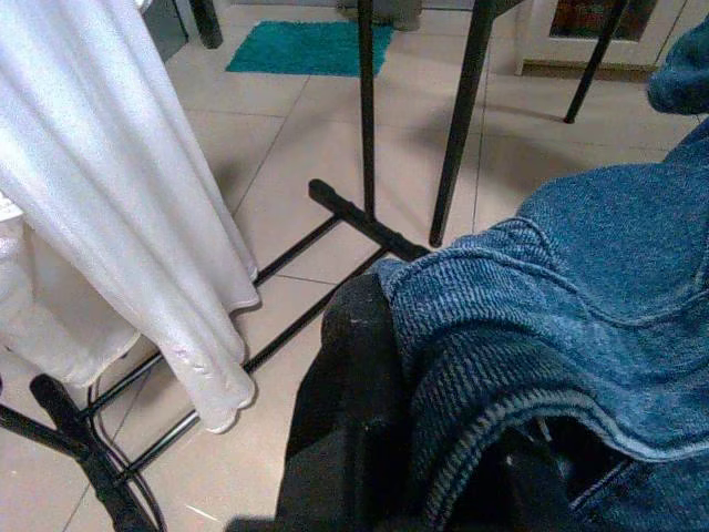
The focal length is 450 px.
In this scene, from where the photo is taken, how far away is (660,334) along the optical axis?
9.0 cm

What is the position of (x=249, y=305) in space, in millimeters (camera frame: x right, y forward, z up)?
(-198, 824, -72)

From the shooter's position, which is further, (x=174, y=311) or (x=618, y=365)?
(x=174, y=311)

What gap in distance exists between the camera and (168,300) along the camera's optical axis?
1.618 ft

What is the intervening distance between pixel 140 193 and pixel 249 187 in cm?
59.4

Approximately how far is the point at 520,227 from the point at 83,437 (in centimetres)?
82.0

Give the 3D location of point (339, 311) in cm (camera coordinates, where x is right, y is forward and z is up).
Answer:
(-0.3, 7.6, -0.8)

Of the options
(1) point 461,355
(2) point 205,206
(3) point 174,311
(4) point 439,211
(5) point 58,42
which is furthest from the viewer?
(4) point 439,211

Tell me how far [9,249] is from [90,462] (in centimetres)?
47.2

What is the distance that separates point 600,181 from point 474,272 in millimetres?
59

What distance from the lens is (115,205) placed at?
430 mm

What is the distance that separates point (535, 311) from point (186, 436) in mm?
776

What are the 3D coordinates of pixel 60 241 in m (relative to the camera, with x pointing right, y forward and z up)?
(-0.250, 0.374, 0.021)

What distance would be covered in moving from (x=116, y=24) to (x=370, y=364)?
1.753 feet

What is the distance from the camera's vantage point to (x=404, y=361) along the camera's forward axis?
0.066 m

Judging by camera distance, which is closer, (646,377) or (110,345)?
(646,377)

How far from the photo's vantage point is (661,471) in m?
0.083

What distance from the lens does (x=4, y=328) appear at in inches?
15.30

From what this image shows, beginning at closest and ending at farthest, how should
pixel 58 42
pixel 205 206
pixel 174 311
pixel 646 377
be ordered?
pixel 646 377
pixel 58 42
pixel 174 311
pixel 205 206

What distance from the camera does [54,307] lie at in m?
0.424

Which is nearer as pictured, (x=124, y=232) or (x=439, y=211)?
(x=124, y=232)

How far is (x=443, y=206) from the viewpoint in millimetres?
820

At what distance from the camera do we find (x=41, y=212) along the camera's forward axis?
0.345 m
